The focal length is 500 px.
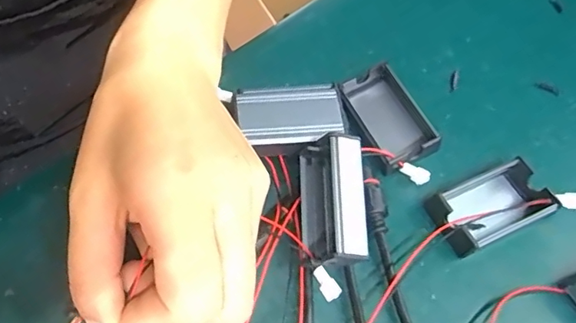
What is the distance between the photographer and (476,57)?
31.0 cm

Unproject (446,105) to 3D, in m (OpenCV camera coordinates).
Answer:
(0.086, -0.031, 0.293)

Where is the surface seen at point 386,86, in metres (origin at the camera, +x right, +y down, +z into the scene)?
(0.050, -0.039, 0.271)

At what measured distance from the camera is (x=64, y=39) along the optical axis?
301 millimetres

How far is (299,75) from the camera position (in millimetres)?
288

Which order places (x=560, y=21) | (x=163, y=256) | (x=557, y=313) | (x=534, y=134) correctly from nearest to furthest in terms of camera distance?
(x=163, y=256) < (x=557, y=313) < (x=534, y=134) < (x=560, y=21)

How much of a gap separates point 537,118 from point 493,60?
0.136ft

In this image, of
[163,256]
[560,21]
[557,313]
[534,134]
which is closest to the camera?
[163,256]

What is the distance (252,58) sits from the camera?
0.286 m

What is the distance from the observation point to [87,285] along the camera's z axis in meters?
0.175

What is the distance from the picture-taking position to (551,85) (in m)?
0.308

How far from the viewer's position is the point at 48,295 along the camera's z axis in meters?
0.208

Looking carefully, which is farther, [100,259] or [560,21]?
[560,21]

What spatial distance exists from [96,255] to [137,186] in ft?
0.117

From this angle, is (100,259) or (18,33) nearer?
(100,259)

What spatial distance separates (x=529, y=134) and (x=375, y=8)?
114 mm

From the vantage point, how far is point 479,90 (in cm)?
30.0

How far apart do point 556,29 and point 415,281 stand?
0.199m

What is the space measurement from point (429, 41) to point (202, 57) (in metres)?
0.155

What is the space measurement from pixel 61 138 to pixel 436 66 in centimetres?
25.2

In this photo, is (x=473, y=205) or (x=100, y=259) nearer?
(x=100, y=259)

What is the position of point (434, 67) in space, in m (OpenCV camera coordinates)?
(0.083, -0.055, 0.305)

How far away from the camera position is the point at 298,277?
0.219 meters
